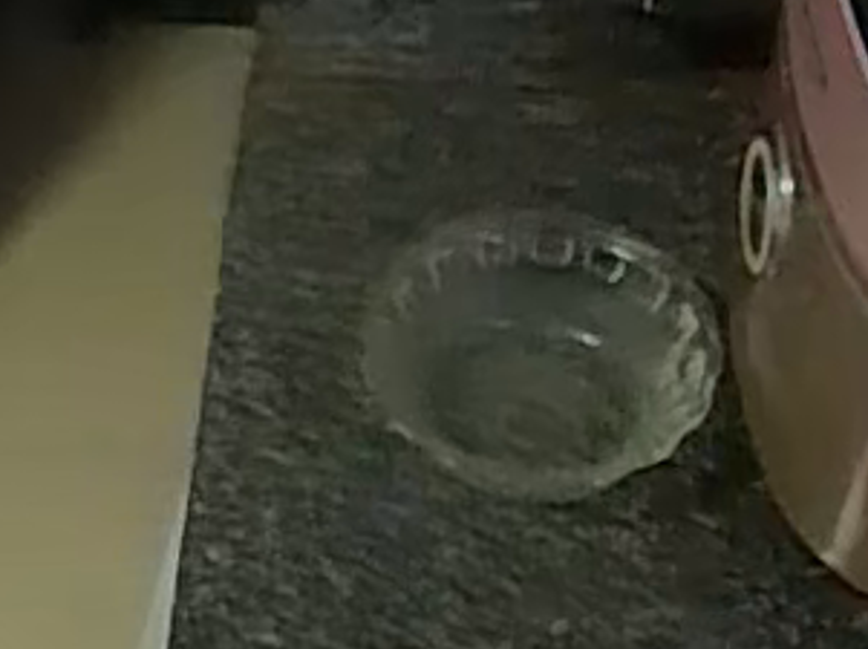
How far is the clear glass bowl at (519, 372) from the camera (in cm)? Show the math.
Edge pixels: (359, 354), (722, 354)
Physical size ≈ 14.3 cm
Size in pixels = 722 - 359 = 363 px
Focal length ≈ 1680 px
Distance from the camera = focal length * physical size / size in pixels = 1680 * 14.3 / 363 = 66.2 cm
